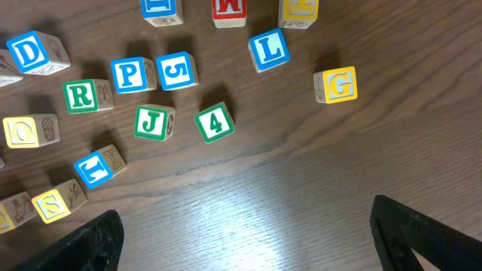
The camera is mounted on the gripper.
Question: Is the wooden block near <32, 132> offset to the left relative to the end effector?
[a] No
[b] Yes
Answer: b

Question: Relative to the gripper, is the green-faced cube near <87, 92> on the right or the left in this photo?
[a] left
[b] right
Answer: a

